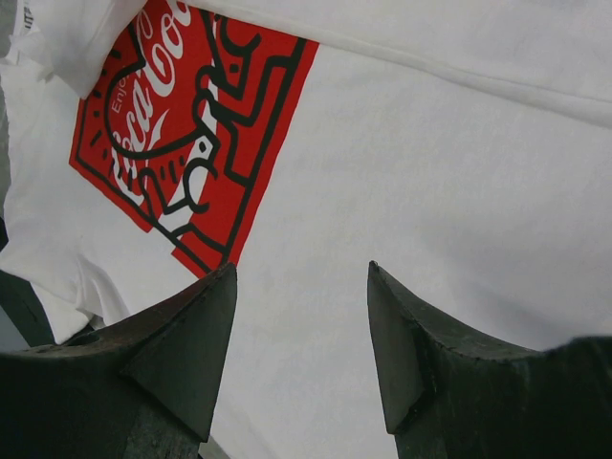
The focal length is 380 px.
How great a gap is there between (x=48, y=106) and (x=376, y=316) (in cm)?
45.6

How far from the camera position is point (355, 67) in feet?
0.70

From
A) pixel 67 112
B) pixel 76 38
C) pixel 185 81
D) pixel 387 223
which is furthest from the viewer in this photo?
pixel 67 112

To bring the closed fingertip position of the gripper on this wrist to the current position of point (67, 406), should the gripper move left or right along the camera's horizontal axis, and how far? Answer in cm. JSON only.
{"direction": "left", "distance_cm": 3.0}

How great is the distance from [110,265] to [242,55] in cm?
24.7

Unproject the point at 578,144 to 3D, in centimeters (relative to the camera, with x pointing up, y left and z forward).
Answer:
(3.6, -11.6, 16.3)

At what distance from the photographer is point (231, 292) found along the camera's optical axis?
0.456 feet

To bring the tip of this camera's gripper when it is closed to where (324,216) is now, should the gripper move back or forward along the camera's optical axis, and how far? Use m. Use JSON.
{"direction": "forward", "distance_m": 0.086}

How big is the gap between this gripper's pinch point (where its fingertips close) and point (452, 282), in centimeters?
9.3

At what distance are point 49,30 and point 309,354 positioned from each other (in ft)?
1.26

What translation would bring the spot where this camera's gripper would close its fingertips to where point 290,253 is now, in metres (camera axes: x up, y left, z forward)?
(0.001, 0.010, 0.103)

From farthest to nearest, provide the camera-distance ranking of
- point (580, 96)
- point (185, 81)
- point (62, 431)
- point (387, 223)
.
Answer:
point (185, 81)
point (387, 223)
point (580, 96)
point (62, 431)

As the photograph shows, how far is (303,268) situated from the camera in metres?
0.25

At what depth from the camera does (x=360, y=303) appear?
22.8cm

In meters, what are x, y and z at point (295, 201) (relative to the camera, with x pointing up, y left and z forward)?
(0.017, 0.012, 0.246)

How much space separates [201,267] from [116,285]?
12.9 centimetres

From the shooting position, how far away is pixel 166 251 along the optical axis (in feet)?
1.06

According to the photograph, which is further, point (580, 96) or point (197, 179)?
point (197, 179)

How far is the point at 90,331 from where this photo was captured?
0.41m

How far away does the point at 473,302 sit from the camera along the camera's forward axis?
0.631 feet

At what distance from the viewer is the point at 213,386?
116 millimetres

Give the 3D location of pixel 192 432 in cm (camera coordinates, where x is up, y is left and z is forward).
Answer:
(-5.3, 3.1, 9.7)

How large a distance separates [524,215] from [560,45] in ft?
0.25

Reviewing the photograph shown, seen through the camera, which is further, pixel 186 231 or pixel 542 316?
pixel 186 231

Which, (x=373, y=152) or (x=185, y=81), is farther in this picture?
(x=185, y=81)

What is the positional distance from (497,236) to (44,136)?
18.71 inches

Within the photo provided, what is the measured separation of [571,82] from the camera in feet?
0.52
